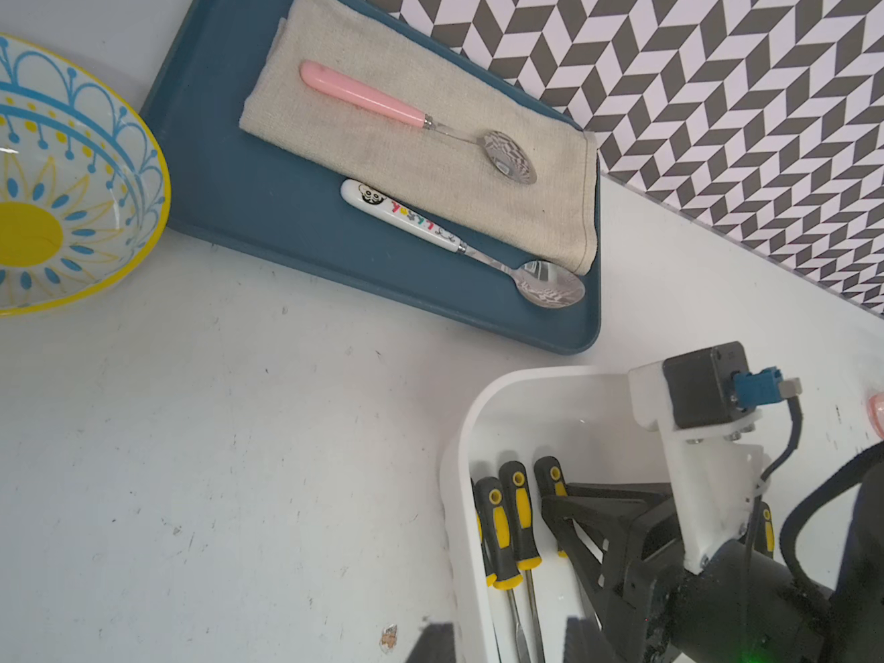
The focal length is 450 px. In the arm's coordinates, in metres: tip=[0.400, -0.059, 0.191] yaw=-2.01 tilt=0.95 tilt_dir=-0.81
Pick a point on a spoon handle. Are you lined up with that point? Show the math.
Spoon handle: at (407, 214)
Spot straight below the gripper: (327, 591)
Error right in the picture ~ 0.025 m
Error up in the picture ~ 0.233 m
Picture right, in the arm's axes = (cos(yaw), sin(yaw)) = (cos(-2.01), sin(-2.01)) = (-0.425, -0.905)
Picture up, in the arm's axes = (-sin(yaw), cos(yaw)) = (0.905, -0.425)
Move = error right * picture right + error up * picture up = 0.025 * (-0.425, -0.905) + 0.233 * (0.905, -0.425) = (0.200, -0.122) m
New position = tip + move = (0.400, -0.059) + (0.200, -0.122) = (0.600, -0.181) m
Length of the move = sqrt(0.200**2 + (-0.122)**2) = 0.234 m
Lined up (within 0.02 m)? 0.234 >= 0.02, so no
